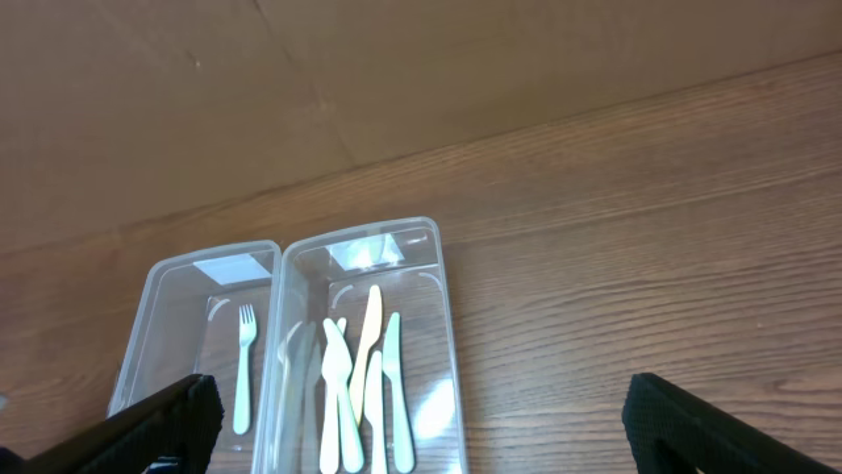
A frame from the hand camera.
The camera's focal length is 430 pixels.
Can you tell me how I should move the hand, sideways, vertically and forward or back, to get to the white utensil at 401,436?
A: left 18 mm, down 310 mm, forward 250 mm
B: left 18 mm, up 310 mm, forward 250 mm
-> A
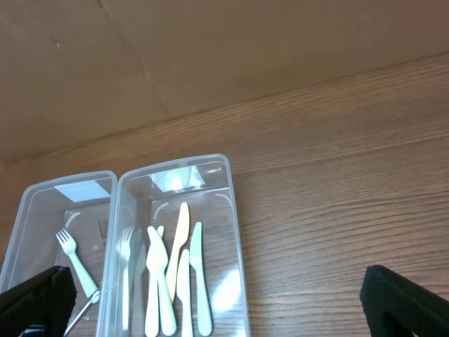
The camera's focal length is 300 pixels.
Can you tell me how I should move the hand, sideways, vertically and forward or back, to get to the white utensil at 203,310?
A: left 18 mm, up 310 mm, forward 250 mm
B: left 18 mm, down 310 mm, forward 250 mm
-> B
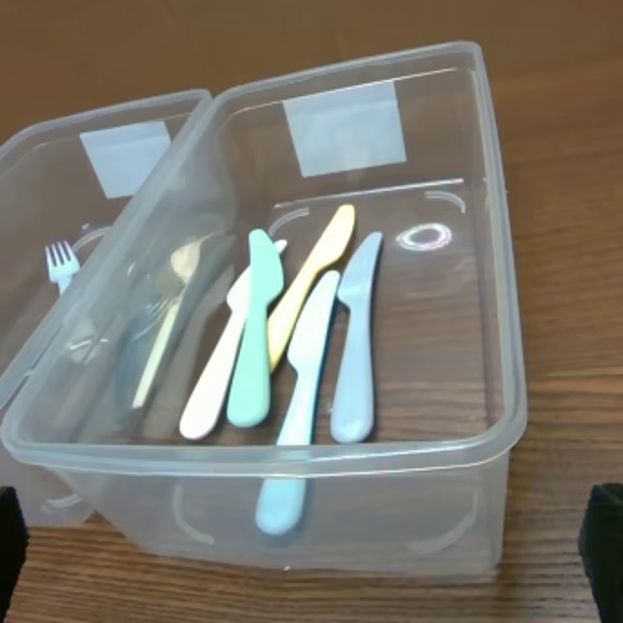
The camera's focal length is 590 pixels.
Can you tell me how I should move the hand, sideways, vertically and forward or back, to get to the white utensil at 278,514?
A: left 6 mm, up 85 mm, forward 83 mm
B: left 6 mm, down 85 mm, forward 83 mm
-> B
